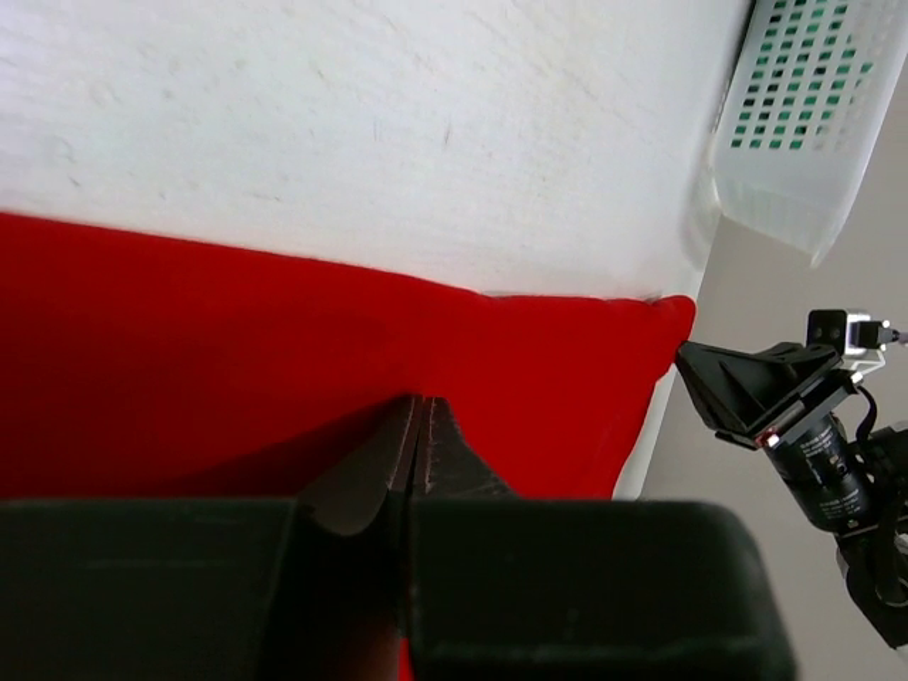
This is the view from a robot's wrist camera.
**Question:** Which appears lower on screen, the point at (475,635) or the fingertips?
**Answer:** the point at (475,635)

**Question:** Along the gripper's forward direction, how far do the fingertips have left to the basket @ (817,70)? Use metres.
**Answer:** 0.315

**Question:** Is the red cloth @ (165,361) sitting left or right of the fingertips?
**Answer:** left

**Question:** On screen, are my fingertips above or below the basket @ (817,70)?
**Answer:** below

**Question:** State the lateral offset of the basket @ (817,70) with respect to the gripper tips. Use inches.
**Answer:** right by 10.5

